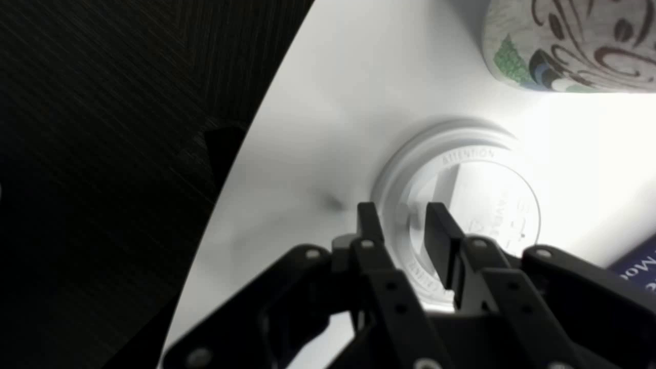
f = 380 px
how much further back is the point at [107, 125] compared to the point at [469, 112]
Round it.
Around 0.76 m
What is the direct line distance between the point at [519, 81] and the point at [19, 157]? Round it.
Around 1.16 m
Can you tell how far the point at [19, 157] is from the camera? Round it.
Around 0.94 m
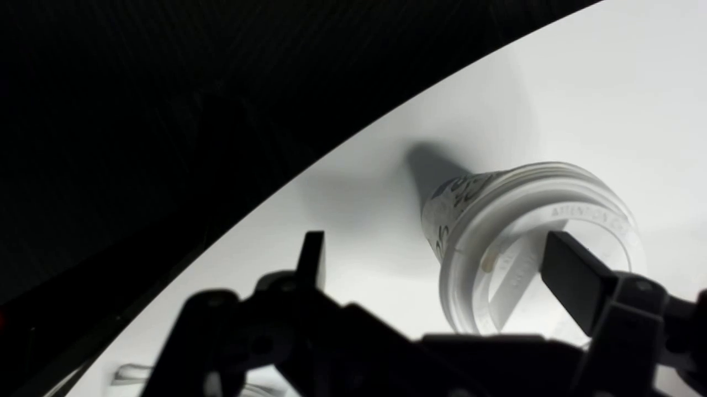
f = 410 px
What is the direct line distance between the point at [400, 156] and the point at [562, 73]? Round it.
Around 0.12 m
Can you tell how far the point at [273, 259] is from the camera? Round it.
Around 0.28 m
